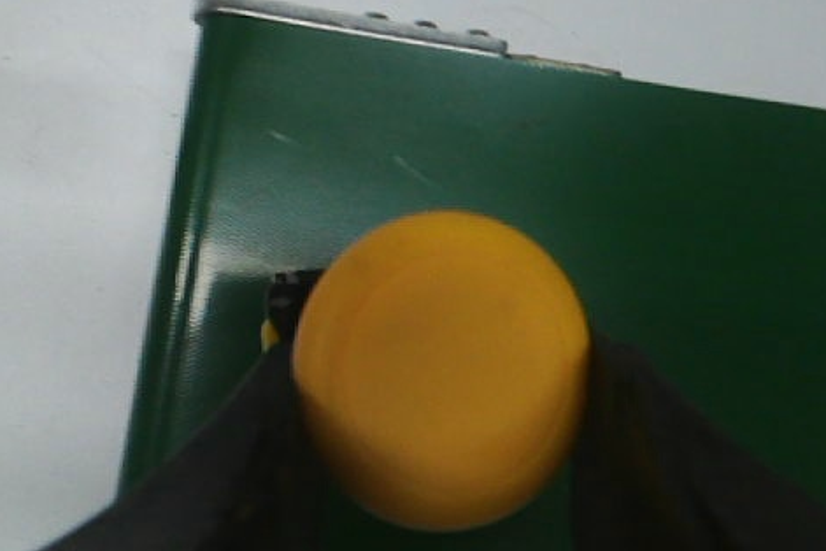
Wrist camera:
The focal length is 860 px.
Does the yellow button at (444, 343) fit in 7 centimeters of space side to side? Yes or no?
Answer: yes
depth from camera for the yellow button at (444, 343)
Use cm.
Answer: Close to 10.9 centimeters.
